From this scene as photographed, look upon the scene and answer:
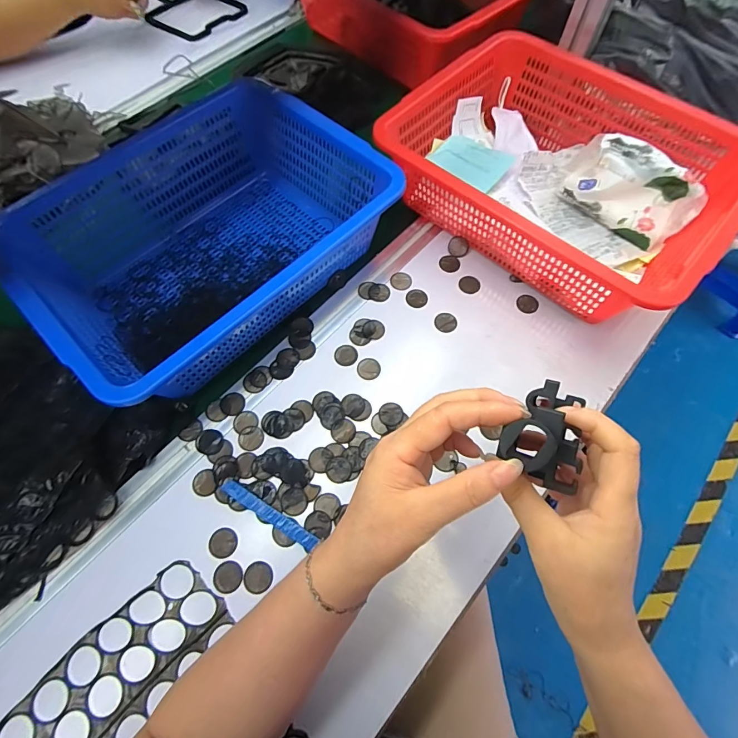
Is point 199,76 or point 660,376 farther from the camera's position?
point 660,376

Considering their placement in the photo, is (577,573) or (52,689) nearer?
(577,573)

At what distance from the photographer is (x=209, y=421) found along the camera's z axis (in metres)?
0.45

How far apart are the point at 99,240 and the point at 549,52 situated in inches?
25.54

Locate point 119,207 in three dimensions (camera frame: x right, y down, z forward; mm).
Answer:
(-311, -202, 501)

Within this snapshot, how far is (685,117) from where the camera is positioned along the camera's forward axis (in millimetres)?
497

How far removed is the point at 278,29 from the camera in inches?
30.49

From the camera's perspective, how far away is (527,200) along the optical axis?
53.8 centimetres

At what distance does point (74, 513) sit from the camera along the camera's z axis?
40.2cm

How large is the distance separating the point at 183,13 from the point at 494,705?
1208mm

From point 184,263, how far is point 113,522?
33.0 centimetres

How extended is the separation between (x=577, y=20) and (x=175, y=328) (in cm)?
66.5

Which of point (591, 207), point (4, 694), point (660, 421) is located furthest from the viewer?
point (660, 421)

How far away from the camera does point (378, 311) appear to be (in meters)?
0.51

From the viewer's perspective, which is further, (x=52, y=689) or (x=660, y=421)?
(x=660, y=421)

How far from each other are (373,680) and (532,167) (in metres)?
0.63

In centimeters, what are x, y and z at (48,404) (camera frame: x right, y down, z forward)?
(-35.5, 3.9, 44.3)

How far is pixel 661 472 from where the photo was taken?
3.618 feet

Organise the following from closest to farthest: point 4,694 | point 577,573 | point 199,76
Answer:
point 577,573 < point 4,694 < point 199,76

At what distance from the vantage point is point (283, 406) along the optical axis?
1.495 feet

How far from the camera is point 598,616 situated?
8.76 inches

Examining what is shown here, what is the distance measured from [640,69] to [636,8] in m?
0.08

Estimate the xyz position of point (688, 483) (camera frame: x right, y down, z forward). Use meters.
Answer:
(0.867, 0.310, 1.086)
